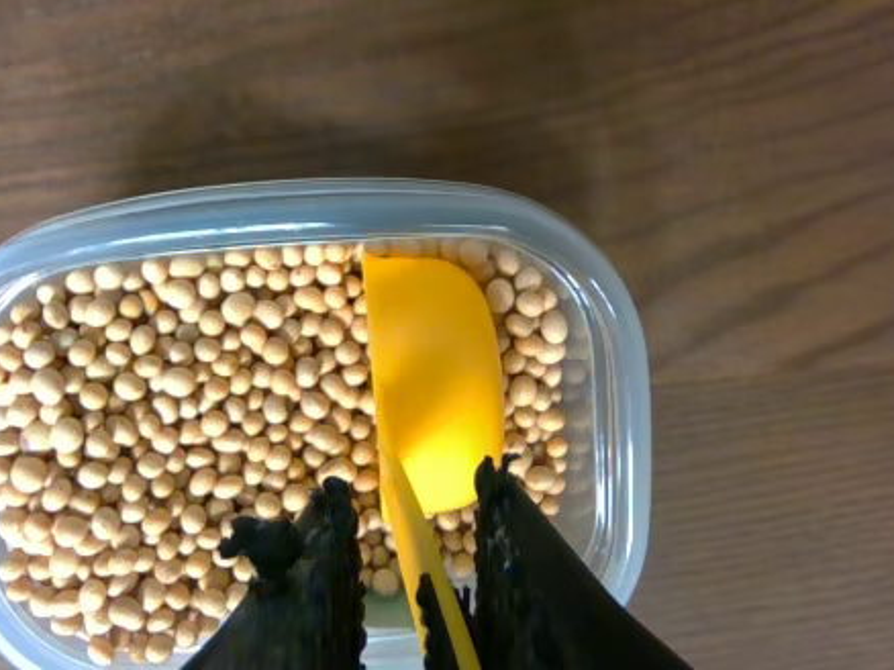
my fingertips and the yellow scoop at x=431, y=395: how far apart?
5.3 cm

